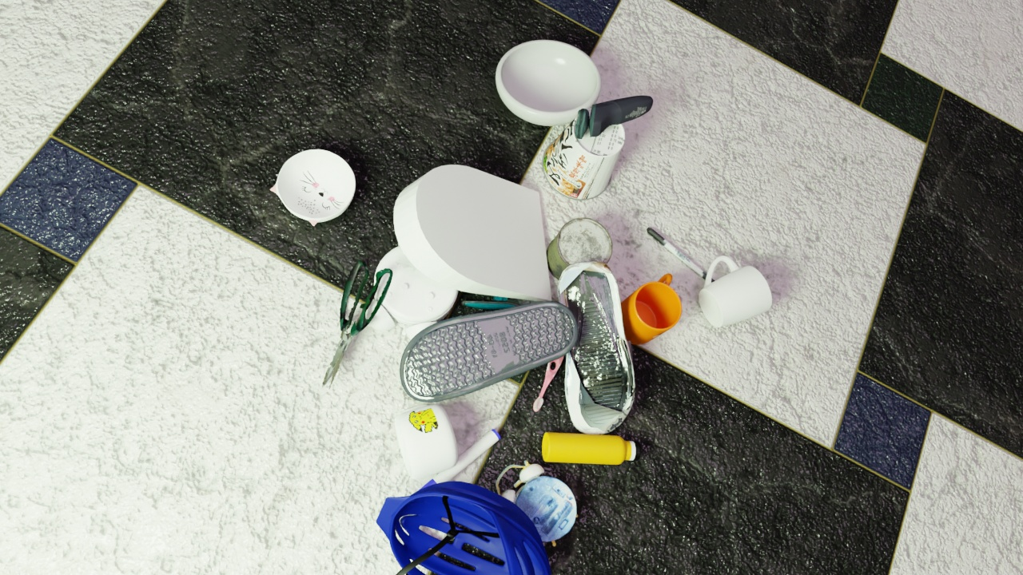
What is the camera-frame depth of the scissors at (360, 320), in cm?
107.5
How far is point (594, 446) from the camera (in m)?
1.07
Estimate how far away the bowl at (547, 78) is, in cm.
123.7
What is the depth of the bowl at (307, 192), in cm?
112.3
